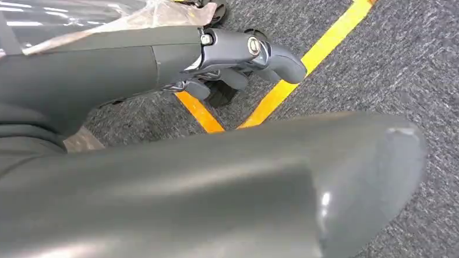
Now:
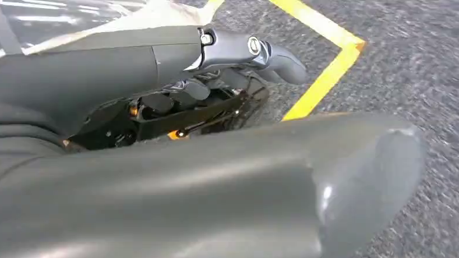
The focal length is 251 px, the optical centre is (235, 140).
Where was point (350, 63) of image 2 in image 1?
[360, 18]
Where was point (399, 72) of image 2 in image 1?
[411, 29]
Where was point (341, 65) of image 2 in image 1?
[350, 20]
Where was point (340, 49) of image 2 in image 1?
[351, 2]
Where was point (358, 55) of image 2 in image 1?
[369, 9]
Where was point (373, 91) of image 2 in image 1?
[380, 49]
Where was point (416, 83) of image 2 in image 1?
[427, 42]
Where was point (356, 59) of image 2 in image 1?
[367, 14]
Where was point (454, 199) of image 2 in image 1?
[445, 161]
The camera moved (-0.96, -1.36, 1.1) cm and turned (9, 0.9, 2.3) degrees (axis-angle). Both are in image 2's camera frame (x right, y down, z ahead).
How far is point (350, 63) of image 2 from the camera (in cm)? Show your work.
Match in image 1: (360, 18)
Lens distortion: small
Corrected for the turn = (360, 18) rotated by (-9, -0.9, -2.3) degrees = (344, 60)
Disparity in x = 344 - 350 = -6 px, too small to triangulate
Estimated depth ≈ 60.0 cm
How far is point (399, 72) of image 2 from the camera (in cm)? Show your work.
Match in image 1: (411, 29)
Lens distortion: small
Corrected for the turn = (411, 29) rotated by (-9, -0.9, -2.3) degrees = (392, 68)
Disparity in x = 392 - 399 = -7 px, too small to triangulate
Estimated depth ≈ 56.2 cm
